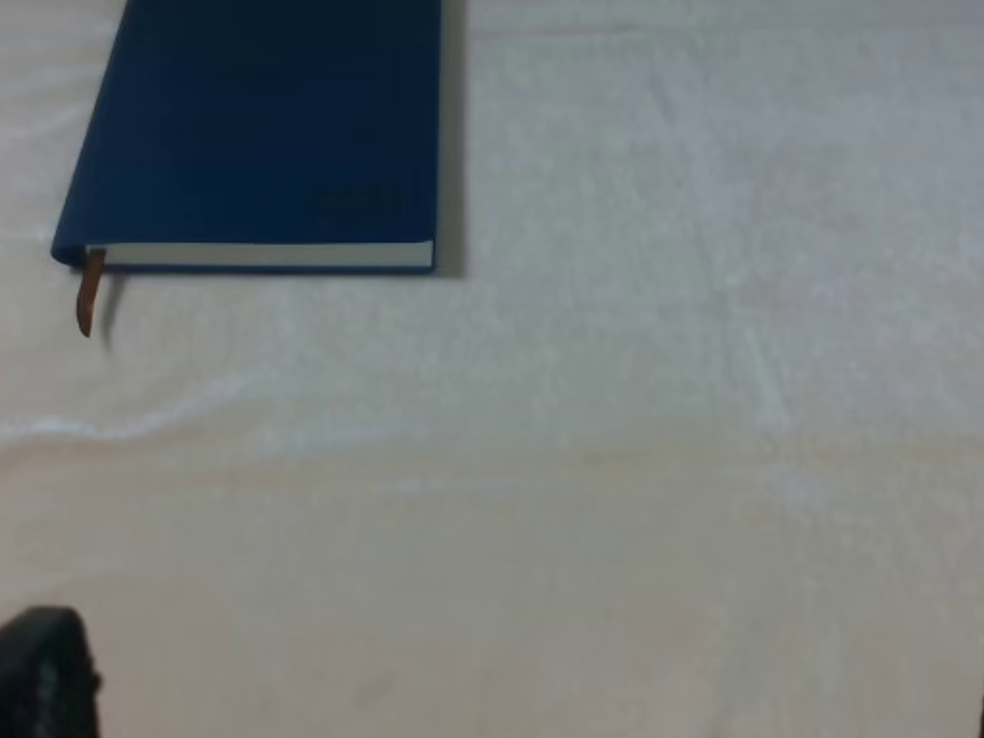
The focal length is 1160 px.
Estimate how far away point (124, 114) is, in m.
0.526
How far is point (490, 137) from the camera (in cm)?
55.1
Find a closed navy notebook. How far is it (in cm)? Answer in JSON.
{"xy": [260, 103], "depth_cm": 53.1}
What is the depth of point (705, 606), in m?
0.401
